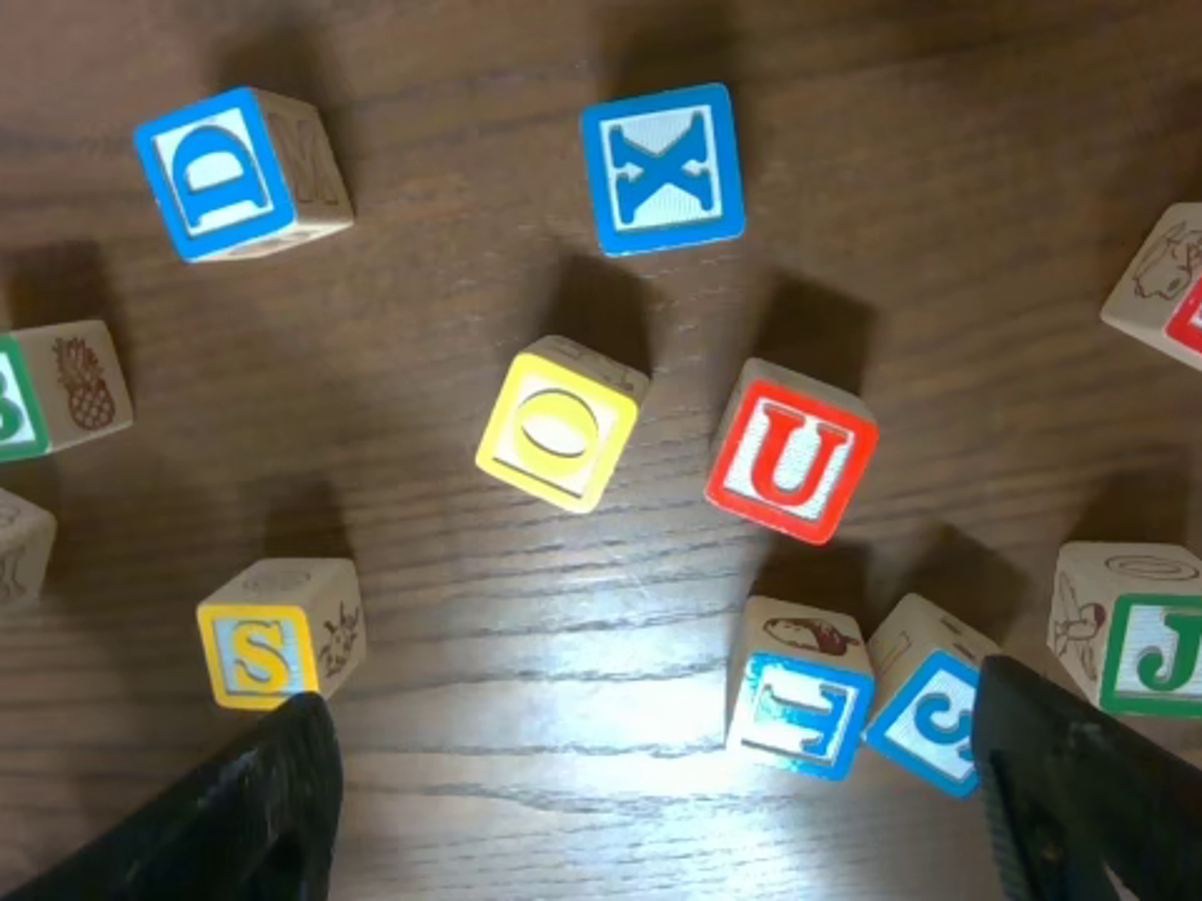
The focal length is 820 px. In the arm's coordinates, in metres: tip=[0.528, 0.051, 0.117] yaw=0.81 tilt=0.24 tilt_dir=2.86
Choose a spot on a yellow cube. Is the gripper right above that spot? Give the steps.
Yellow cube: pixel (569, 401)
Where the gripper would land: (685, 483)
Offset right in the image ≈ -0.023 m
Offset up in the image ≈ 0.026 m
Image right, in the arm's axes = (cos(yaw), sin(yaw)) = (cos(0.81), sin(0.81)) = (0.689, 0.724)
Image up, in the arm's axes = (-sin(yaw), cos(yaw)) = (-0.724, 0.689)
Move = offset right * image right + offset up * image up = -0.023 * (0.689, 0.724) + 0.026 * (-0.724, 0.689) = (-0.035, 0.001) m
Target = tip + move = (0.528, 0.051) + (-0.035, 0.001) = (0.493, 0.052) m
Length of the move = sqrt((-0.035)^2 + 0.001^2) = 0.035 m
Lined up (within 0.02 m)? 0.035 >= 0.02, so no
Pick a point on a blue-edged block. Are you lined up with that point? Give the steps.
Blue-edged block: pixel (657, 138)
Where the gripper would land: (685, 483)
Offset right in the image ≈ -0.005 m
Offset up in the image ≈ 0.081 m
Image right, in the arm's axes = (cos(yaw), sin(yaw)) = (cos(0.81), sin(0.81)) = (0.689, 0.724)
Image up, in the arm's axes = (-sin(yaw), cos(yaw)) = (-0.724, 0.689)
Move = offset right * image right + offset up * image up = -0.005 * (0.689, 0.724) + 0.081 * (-0.724, 0.689) = (-0.062, 0.052) m
Target = tip + move = (0.528, 0.051) + (-0.062, 0.052) = (0.466, 0.103) m
Length of the move = sqrt((-0.062)^2 + 0.052^2) = 0.081 m
Lined up (within 0.02 m)? 0.081 >= 0.02, so no
